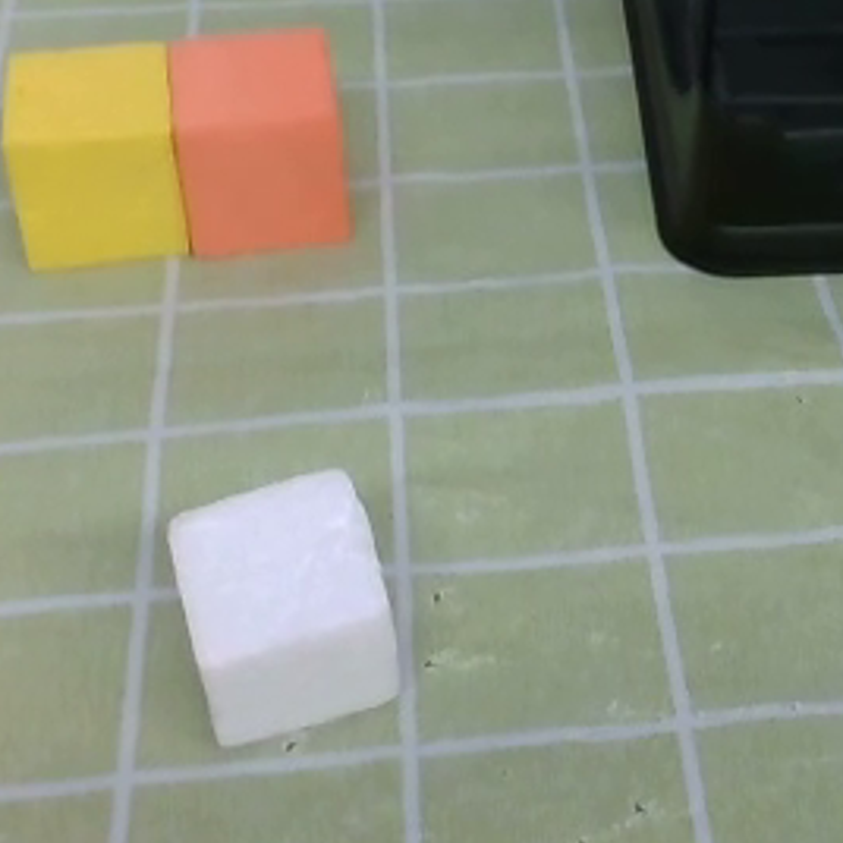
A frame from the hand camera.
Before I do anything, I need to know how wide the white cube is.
I'd estimate 3.4 cm.

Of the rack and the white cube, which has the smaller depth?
Closer: the white cube

